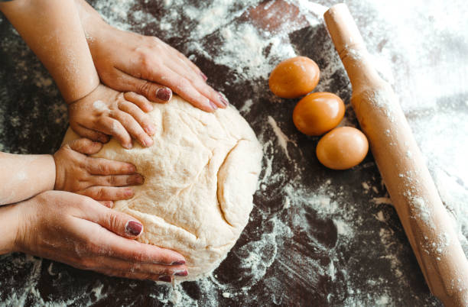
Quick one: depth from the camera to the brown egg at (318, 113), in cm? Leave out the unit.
41.1
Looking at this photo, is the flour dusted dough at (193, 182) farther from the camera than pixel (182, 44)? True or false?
False.
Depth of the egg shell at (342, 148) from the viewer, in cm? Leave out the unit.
40.7
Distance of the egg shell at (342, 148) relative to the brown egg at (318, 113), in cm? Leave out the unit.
4.5
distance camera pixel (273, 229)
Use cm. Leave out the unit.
43.4
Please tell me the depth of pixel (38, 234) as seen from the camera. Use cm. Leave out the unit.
37.5
